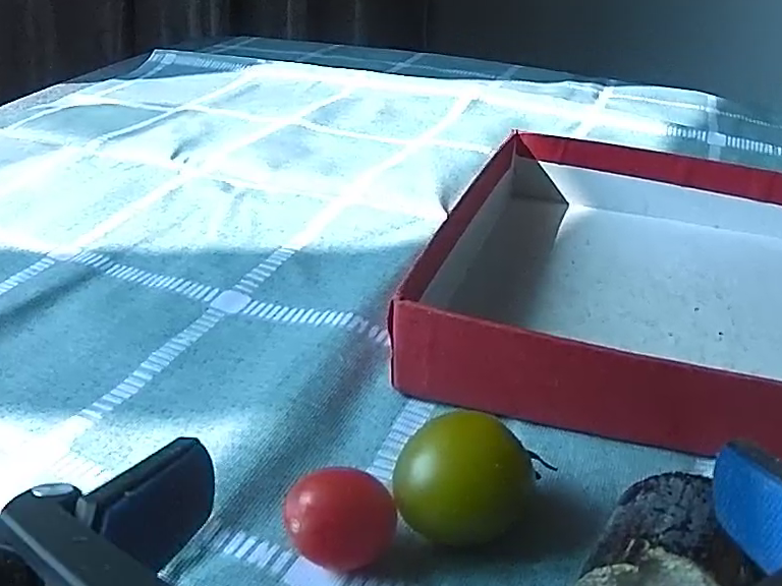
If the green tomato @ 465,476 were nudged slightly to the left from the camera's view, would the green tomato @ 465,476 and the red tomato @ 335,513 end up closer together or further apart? Closer together
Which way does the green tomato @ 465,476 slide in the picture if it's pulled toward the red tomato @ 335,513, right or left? Left
